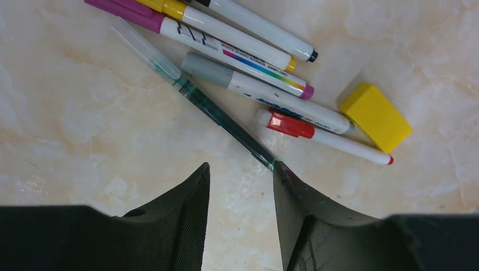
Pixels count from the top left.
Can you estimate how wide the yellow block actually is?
about 2.5 centimeters

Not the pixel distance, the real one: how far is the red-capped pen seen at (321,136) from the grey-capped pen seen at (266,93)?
about 5.0 centimeters

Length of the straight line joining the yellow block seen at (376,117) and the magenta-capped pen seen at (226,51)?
about 10.8 centimeters

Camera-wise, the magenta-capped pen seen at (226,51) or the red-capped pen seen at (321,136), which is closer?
the magenta-capped pen

